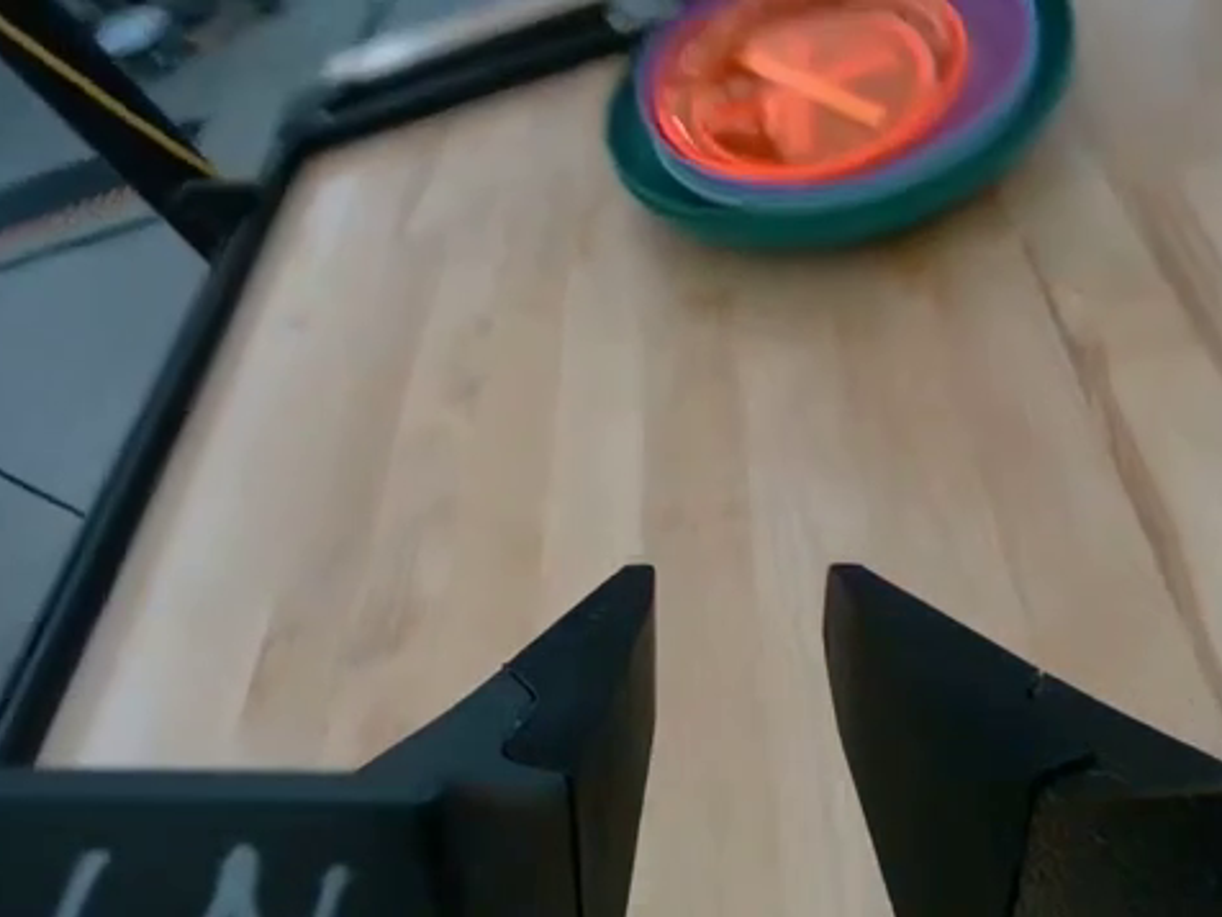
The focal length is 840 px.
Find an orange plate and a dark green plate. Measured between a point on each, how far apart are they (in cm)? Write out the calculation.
Orange plate: pixel (804, 86), depth ≈ 43.7 cm
Dark green plate: pixel (725, 227), depth ≈ 41.7 cm
Offset across the image ≈ 9.2 cm
Depth offset = 43.7 - 41.7 = 2.0 cm
Straight-line distance = √(offset across the image² + depth offset²) = √(9.2² + 2.0²) = 9.4 cm
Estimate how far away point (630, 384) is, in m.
0.417
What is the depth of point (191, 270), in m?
2.574
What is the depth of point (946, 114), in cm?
39.7
